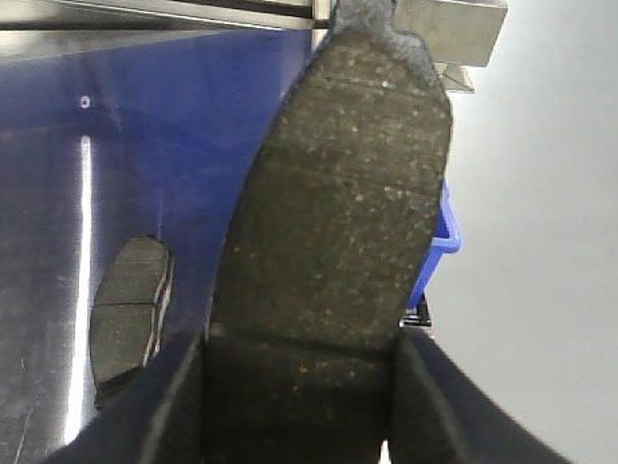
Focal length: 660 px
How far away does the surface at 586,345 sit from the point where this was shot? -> I'd say 1.336 metres.
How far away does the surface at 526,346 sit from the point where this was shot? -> I'd say 1.333 metres.
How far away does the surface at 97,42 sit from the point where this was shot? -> I'd say 0.580 metres.
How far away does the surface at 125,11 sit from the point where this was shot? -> I'd say 0.596 metres.
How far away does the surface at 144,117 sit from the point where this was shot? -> I'd say 0.500 metres.
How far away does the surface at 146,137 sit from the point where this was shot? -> I'd say 0.482 metres.
